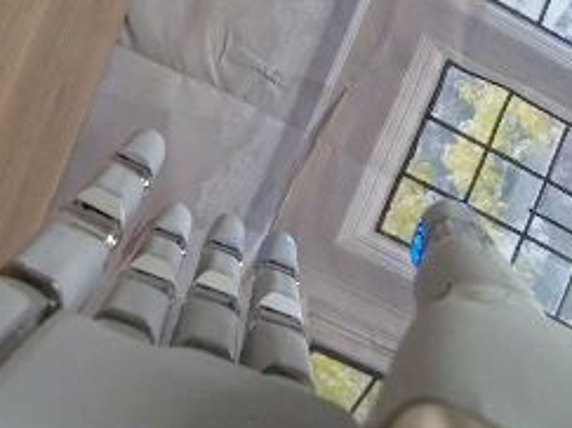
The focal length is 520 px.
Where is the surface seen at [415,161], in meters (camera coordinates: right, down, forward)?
(0.119, -0.045, 0.506)

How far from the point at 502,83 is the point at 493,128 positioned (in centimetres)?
4.0

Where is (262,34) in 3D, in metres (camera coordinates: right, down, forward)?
(-0.024, -0.153, 0.486)

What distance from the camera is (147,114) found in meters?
0.47

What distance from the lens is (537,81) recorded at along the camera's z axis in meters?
0.53

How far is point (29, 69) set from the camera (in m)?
0.30

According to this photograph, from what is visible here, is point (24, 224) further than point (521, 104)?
No

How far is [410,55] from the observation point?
1.654ft

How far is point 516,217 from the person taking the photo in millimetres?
527

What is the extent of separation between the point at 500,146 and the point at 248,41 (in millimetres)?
256

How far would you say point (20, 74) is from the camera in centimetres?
29.5

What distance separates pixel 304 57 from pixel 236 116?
81mm

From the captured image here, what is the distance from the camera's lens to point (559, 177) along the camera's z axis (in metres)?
0.54

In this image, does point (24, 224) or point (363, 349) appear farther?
point (363, 349)

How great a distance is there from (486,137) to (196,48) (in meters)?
0.28

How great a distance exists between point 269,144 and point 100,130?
154 millimetres

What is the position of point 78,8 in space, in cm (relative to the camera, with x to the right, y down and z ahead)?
(-14.2, -13.0, 34.7)

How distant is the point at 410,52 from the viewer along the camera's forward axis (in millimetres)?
504

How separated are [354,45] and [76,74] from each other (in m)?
0.25

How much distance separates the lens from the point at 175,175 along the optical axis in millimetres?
469
